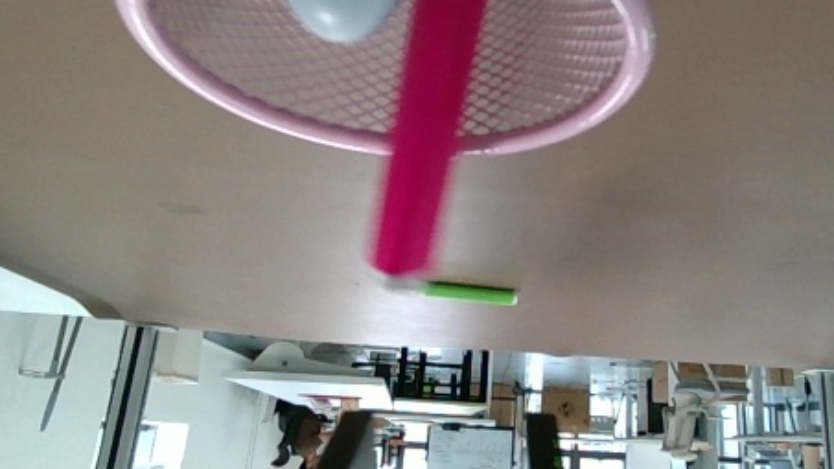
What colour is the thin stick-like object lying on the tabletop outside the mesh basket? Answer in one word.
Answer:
Green
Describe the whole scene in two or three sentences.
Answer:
The view appears upside down and shows a plain tabletop with a round mesh basket holding a pale, smooth object. A blurry bar-shaped item is in front of the basket, and a thin stick-like object lies on the table nearby. Beyond the table is a bright, cluttered room with furniture, boxes and a whiteboard.
alignment move for the magenta-pink pen at column 437, row 85? Use mm. Answer in a sentence.
Answer:
Adjust 2 millimeters left and 84 millimeters up.
The spot at column 551, row 30: offset from the fingertips, in the hand frame? Use mm. Tell me briefly.
Answer:
Looks like 21 millimeters right, 95 millimeters up and 12 millimeters back.
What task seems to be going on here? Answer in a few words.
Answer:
Moving items into or out of a basket
